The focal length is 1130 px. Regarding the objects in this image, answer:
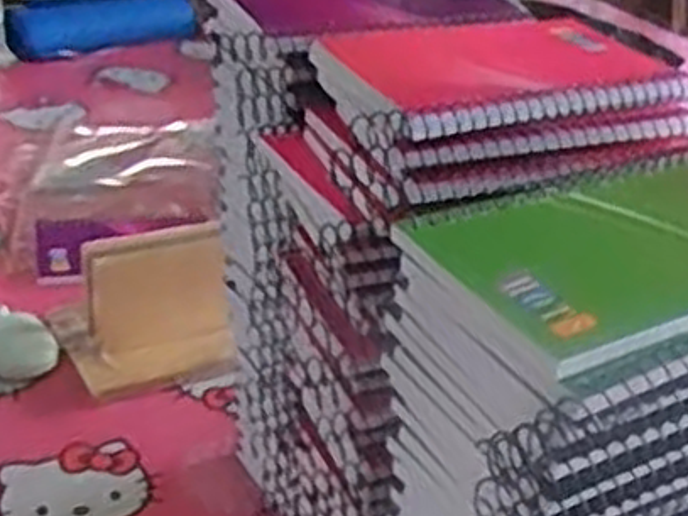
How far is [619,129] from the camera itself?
433 millimetres

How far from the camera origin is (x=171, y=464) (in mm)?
670

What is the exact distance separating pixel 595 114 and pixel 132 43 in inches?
38.40

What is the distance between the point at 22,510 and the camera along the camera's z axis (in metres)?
0.63

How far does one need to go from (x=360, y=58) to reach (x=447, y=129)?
9.0 cm

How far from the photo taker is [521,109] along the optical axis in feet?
1.34

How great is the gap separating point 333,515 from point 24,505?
245 mm

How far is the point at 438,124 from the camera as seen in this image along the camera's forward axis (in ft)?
1.29

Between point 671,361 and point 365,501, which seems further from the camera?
point 365,501

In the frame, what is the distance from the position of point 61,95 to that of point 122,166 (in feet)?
0.66

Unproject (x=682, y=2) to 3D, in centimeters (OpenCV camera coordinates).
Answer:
(51.6, -39.1, 168.3)

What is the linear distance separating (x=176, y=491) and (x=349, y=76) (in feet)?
0.97

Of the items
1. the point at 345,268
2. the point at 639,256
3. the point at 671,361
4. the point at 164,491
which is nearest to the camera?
the point at 671,361

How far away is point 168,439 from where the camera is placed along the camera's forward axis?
2.256ft

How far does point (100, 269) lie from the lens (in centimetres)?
74.1

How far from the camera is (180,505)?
643 millimetres

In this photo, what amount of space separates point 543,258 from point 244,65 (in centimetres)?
18.2

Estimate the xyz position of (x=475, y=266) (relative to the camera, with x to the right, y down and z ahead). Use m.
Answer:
(0.042, 0.003, 0.357)

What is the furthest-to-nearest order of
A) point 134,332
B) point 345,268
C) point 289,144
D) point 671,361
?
point 134,332, point 289,144, point 345,268, point 671,361

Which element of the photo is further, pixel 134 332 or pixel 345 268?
pixel 134 332

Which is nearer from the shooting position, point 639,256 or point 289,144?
point 639,256

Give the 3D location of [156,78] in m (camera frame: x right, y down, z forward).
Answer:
(-0.199, -0.192, 1.244)

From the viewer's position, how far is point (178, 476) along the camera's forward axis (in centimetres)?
66.5
